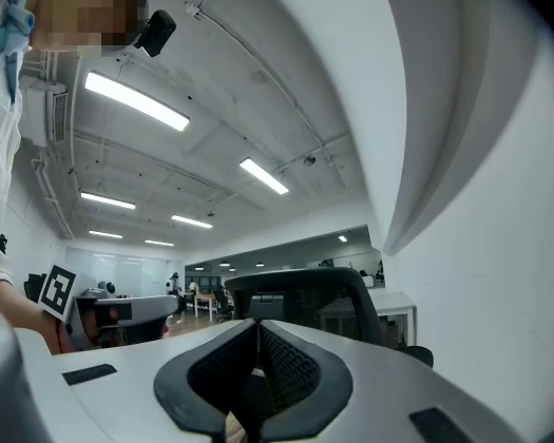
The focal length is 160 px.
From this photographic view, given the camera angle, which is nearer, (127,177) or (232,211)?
(127,177)

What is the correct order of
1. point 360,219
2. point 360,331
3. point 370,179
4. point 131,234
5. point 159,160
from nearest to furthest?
point 360,331
point 370,179
point 159,160
point 360,219
point 131,234

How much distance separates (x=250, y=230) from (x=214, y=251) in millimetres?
2022

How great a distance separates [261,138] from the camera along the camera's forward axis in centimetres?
240.1

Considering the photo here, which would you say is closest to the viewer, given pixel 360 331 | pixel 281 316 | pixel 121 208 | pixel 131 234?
pixel 281 316

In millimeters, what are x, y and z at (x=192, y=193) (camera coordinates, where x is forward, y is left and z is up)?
(3997, 2286, 815)

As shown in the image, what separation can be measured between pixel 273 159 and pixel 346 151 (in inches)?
49.14

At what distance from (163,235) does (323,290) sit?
7465 millimetres

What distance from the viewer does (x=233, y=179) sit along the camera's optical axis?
136.53 inches

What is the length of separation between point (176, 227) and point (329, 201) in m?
6.083

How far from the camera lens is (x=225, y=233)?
5.759m

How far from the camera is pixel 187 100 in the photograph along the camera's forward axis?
5.630 feet

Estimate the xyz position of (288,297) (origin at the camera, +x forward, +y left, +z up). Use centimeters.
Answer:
(22.4, -1.9, -11.5)

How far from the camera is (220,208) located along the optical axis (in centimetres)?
490.4

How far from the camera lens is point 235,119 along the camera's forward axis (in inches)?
79.59

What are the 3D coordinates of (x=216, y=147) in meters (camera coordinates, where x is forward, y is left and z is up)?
(2.564, 1.014, 1.324)

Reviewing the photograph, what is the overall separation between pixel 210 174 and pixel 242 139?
1.158 meters

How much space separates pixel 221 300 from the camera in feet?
12.653

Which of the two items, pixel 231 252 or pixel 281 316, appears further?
pixel 231 252

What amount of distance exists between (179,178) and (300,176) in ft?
9.080

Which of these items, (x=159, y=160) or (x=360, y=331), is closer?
(x=360, y=331)

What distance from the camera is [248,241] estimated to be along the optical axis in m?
5.001

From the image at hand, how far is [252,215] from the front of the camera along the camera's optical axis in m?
5.156
